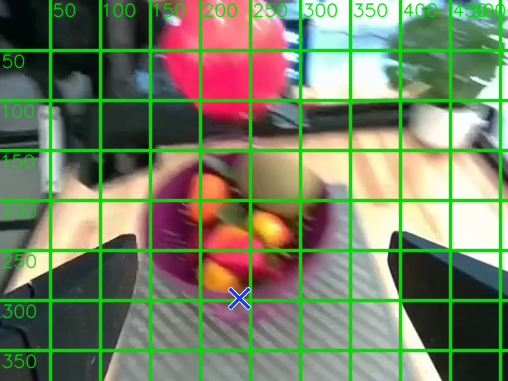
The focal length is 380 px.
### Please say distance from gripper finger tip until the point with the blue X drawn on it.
14.3 cm.

